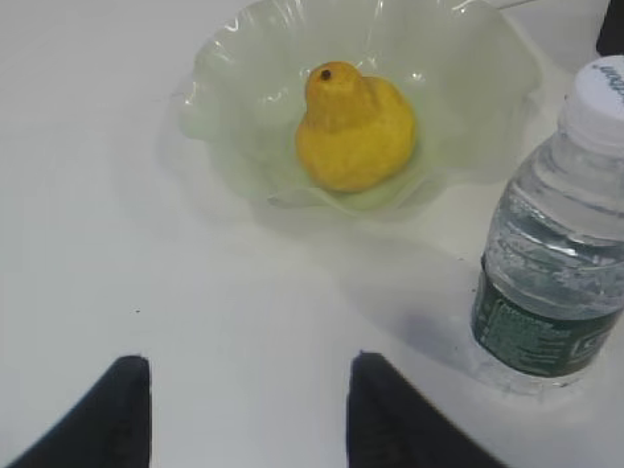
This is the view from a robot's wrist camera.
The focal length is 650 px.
Q: fingertips to the yellow pear at pixel (354, 132) under 0.43 m?
A: Yes
Q: Distance and direction, both horizontal and vertical, from the gripper's aim to the pale green plate at pixel (237, 52)?
A: 0.004 m to the left and 0.025 m up
Q: i need the depth for the pale green plate at pixel (237, 52)
A: 0.465 m
